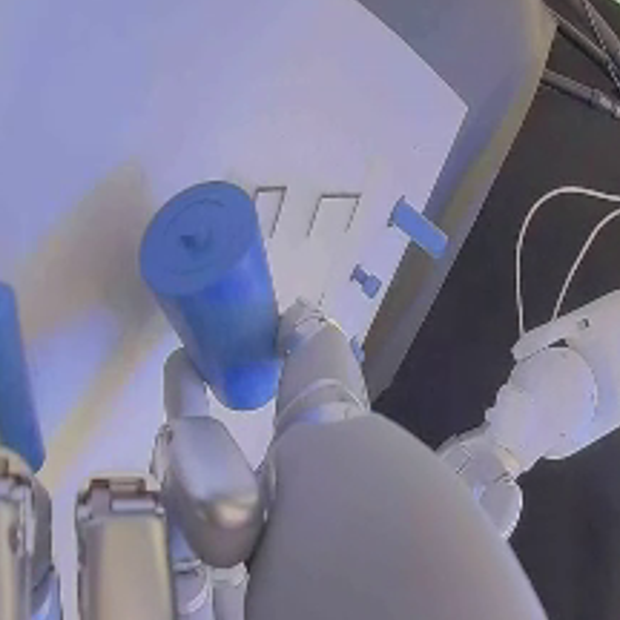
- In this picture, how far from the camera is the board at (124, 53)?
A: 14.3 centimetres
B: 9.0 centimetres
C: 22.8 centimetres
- B
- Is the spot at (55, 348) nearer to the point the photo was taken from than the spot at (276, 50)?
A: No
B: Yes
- B
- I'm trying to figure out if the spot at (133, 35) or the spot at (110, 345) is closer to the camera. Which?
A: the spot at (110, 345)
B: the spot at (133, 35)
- B
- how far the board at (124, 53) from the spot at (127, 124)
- 1.6 centimetres
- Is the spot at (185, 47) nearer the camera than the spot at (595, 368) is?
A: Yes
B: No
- A
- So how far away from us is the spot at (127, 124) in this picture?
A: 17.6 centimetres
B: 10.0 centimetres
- B
